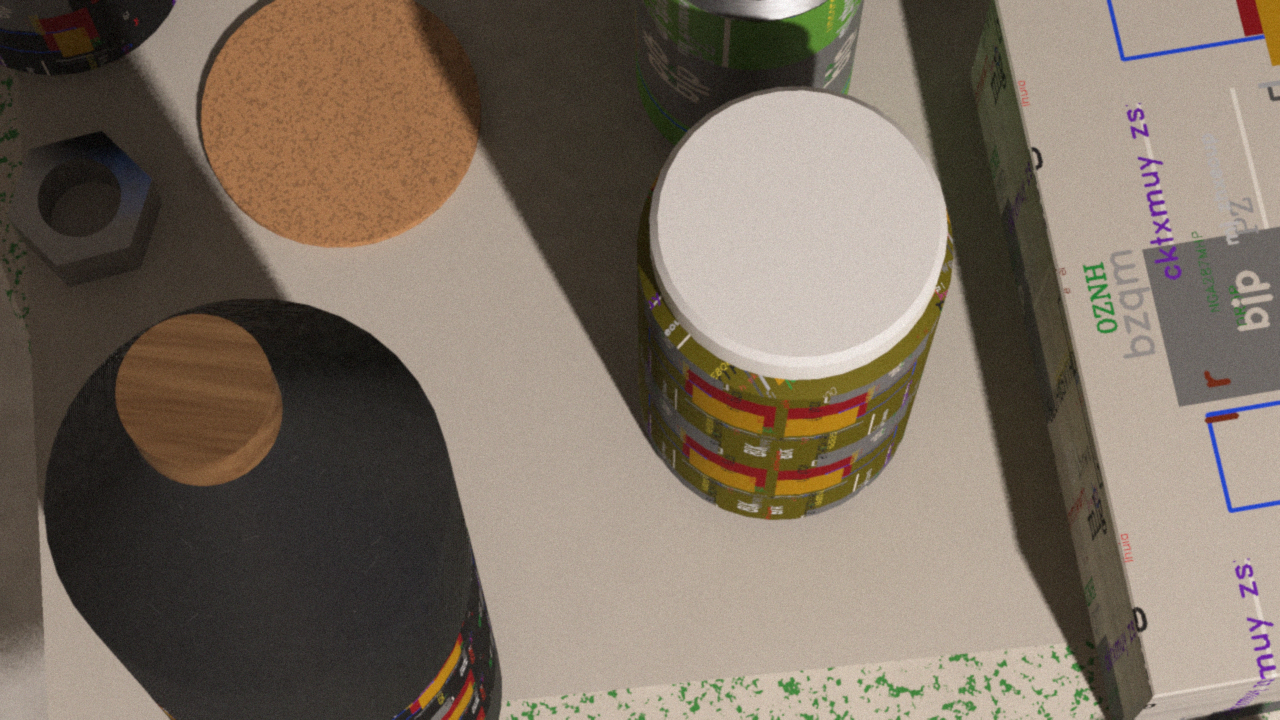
Q1. depth from camera for the bottle near (x=270, y=524)
Roughly is fine.
A1. 59 cm

Q2. How far off is point (x=838, y=61) from whoever took this picture? Roughly is fine.
A2. 85 cm

Q3. depth from camera for the jar near (x=788, y=299)
Roughly is fine.
A3. 74 cm

Q4. Which of the nut near (x=67, y=173) and point (x=405, y=625) is at the greater distance from the camera?
A4. the nut near (x=67, y=173)

Q5. What depth does the camera see the coaster near (x=341, y=118) at? Roughly is fine.
A5. 91 cm

Q6. From this vantage point, how far off is point (x=662, y=70)? Roughly is fine.
A6. 86 cm

Q7. Can you tell me which is farther away, point (x=1, y=179) or point (x=925, y=354)?
A7. point (x=1, y=179)

Q8. depth from camera for point (x=1172, y=5)
Roughly is fine.
A8. 85 cm

